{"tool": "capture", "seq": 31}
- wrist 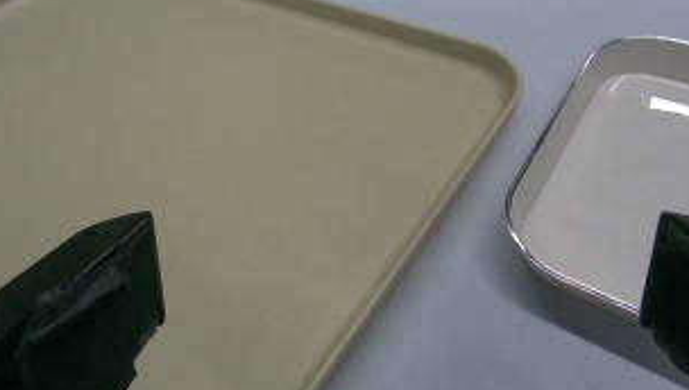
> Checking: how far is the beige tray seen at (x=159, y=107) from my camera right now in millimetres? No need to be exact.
271 mm.
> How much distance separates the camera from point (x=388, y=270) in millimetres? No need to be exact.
188 mm.
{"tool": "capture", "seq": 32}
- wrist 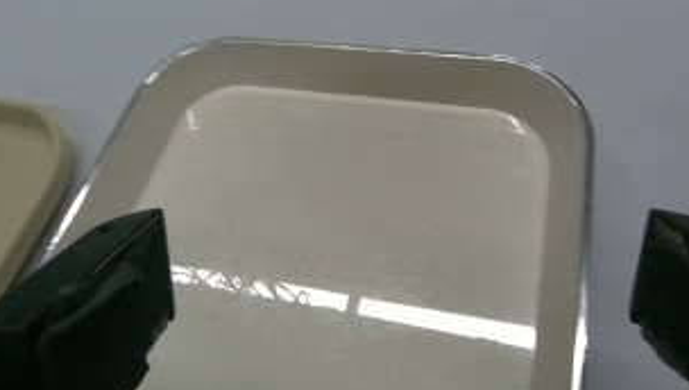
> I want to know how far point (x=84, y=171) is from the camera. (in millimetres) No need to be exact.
187 mm.
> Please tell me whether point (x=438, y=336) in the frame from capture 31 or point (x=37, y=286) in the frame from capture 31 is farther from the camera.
Point (x=438, y=336) in the frame from capture 31.
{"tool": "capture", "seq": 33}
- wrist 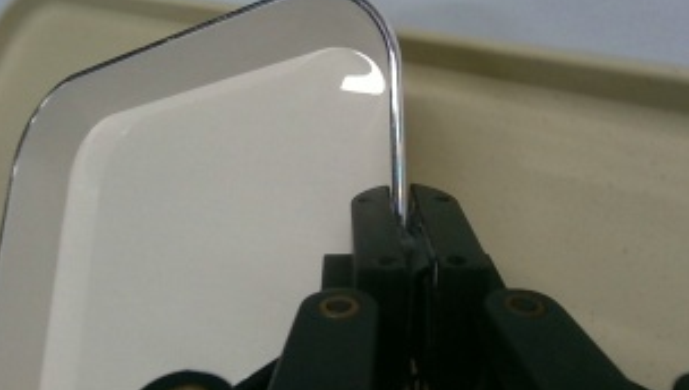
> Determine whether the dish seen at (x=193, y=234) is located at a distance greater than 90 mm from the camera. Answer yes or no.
Yes.
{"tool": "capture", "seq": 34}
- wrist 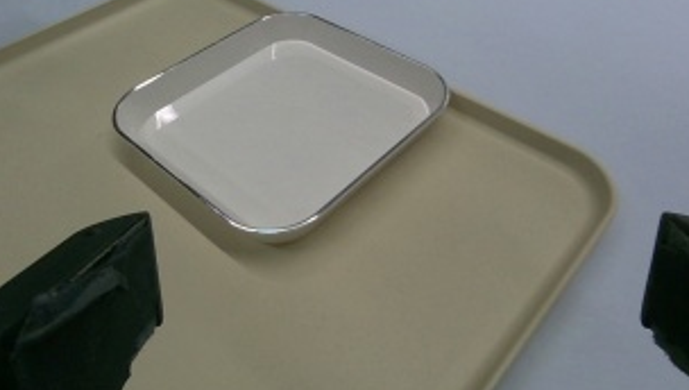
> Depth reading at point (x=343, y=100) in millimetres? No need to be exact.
302 mm.
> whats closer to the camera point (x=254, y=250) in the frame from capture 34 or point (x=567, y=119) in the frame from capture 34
Point (x=254, y=250) in the frame from capture 34.
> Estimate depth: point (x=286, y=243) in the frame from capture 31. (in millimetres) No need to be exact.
204 mm.
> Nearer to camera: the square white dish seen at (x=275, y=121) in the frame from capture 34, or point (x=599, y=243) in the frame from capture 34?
Point (x=599, y=243) in the frame from capture 34.
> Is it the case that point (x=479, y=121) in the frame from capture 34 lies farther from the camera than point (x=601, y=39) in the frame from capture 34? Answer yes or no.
No.
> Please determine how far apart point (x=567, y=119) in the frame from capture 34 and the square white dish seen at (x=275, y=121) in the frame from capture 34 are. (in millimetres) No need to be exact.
172 mm.
